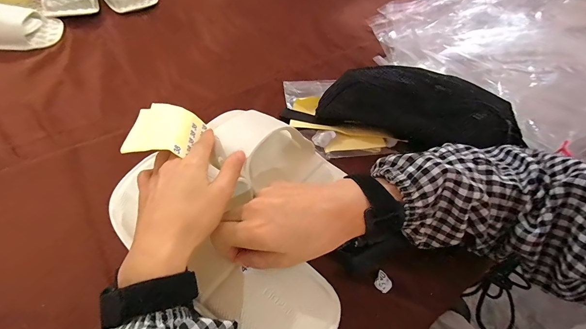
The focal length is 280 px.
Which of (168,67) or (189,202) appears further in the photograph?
(168,67)

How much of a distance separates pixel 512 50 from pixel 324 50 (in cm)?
32.1

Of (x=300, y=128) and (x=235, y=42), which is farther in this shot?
(x=235, y=42)

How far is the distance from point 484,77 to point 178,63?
1.760ft

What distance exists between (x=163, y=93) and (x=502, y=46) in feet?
1.895

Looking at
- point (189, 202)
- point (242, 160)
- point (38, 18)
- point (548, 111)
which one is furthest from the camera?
point (38, 18)

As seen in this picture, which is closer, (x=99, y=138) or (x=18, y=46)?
(x=99, y=138)

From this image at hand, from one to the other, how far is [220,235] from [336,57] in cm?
43.1

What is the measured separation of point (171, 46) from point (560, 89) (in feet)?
2.133

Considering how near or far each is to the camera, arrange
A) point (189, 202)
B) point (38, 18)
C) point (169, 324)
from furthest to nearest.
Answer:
point (38, 18)
point (189, 202)
point (169, 324)

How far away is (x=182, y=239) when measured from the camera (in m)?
0.213

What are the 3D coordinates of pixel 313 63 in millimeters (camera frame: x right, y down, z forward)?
(39, -195, 546)

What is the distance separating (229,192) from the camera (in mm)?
254

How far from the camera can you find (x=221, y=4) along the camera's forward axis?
2.109 ft

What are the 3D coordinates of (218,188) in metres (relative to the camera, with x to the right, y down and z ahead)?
(-0.066, 0.021, 0.248)

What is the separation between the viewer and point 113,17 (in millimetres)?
583

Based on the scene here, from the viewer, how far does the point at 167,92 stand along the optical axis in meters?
0.457

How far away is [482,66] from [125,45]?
2.143 ft

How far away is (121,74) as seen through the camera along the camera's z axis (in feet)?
1.603

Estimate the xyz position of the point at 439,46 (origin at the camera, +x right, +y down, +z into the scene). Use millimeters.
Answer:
(271, -218, 527)

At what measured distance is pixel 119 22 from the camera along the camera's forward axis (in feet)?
1.896

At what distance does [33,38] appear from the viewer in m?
0.492

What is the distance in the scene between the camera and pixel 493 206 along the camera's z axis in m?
0.273
